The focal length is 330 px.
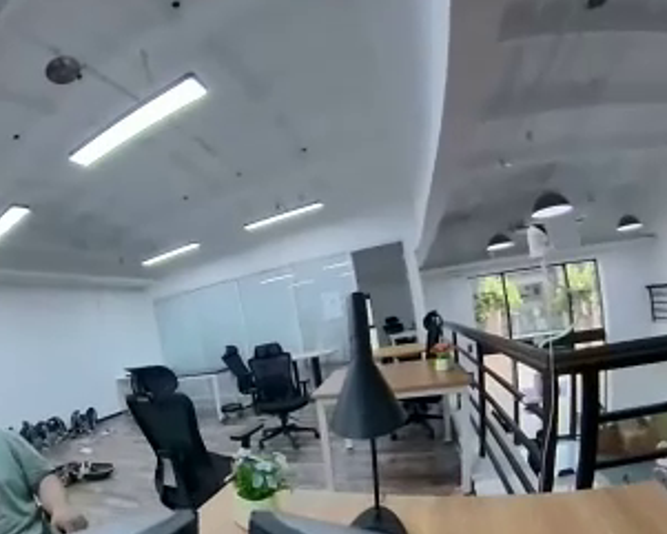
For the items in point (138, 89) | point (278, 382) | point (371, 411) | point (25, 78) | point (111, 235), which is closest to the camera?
point (371, 411)

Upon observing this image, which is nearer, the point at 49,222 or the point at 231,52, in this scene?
the point at 231,52

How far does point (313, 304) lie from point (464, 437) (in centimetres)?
401.0

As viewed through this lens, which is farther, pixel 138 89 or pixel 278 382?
pixel 278 382

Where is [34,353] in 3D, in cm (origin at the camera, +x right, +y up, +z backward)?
(-463.8, -115.5, -373.1)

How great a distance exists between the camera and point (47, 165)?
3.043 meters

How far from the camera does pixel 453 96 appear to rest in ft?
5.340

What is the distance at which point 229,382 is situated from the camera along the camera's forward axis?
5048 millimetres

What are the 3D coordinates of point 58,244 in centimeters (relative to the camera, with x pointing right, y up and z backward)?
(-451.3, 63.6, -447.5)

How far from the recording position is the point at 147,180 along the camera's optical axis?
429.6 cm

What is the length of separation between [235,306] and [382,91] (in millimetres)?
4085

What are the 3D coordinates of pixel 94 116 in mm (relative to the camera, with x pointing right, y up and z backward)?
(-2214, 1663, -2760)

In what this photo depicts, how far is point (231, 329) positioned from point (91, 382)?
2785 millimetres

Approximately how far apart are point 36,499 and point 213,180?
4863mm

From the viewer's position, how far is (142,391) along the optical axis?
135.4cm

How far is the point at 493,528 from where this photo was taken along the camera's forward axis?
0.579 metres

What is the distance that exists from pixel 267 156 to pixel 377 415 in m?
4.618

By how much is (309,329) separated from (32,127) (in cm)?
486.4

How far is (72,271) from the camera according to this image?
4.578m

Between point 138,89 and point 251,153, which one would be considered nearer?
point 138,89

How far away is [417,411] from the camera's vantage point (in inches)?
129.36

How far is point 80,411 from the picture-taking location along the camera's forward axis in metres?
4.131

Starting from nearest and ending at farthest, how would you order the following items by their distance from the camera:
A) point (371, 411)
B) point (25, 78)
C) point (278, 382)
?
1. point (371, 411)
2. point (25, 78)
3. point (278, 382)
